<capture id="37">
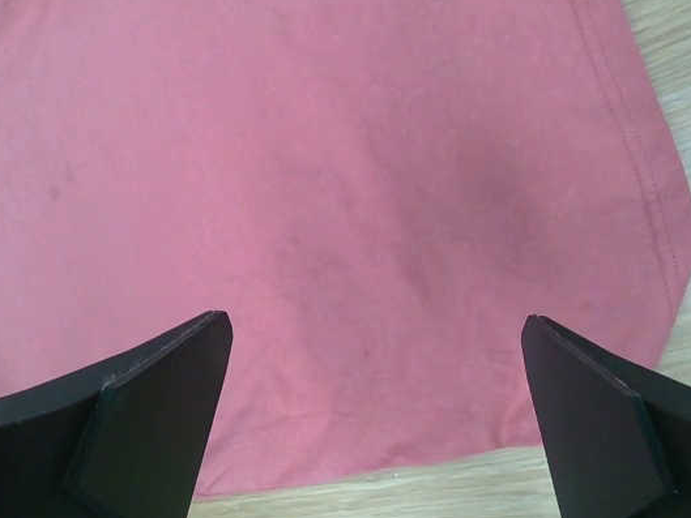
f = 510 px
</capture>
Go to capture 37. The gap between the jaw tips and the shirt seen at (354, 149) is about 16.0 cm.
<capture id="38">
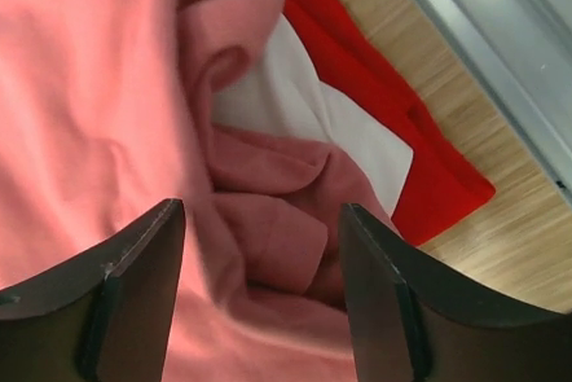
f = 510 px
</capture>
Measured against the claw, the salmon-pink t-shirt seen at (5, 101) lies left.
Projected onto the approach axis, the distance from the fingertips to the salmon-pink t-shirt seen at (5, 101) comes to 5.3 cm.
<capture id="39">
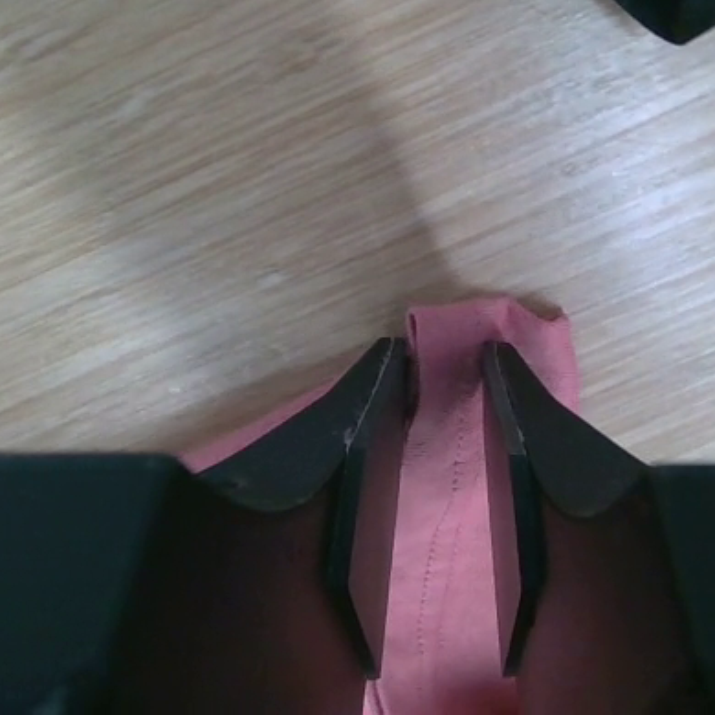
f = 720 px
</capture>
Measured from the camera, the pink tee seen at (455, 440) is 16.2 cm away.
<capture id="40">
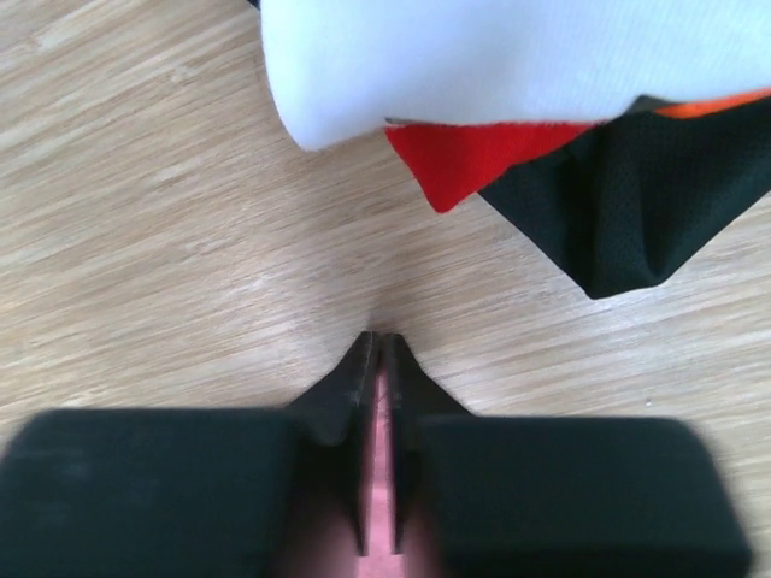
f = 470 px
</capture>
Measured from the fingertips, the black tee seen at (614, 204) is 7.9 cm away.
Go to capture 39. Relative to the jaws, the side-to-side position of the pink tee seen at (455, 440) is 0.3 cm right.
